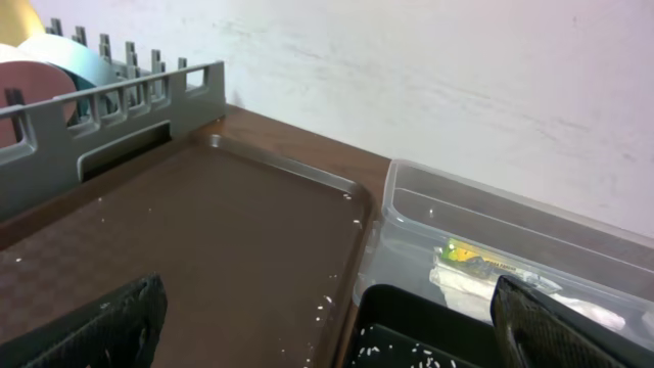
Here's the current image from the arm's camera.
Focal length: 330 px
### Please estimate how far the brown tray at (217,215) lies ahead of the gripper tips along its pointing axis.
About 0.253m

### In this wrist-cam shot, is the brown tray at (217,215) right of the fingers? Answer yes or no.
No

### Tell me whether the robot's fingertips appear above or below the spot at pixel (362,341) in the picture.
Above

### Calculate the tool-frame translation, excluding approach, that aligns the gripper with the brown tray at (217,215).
0.122m left / 0.118m down

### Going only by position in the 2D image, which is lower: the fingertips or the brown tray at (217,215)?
The fingertips

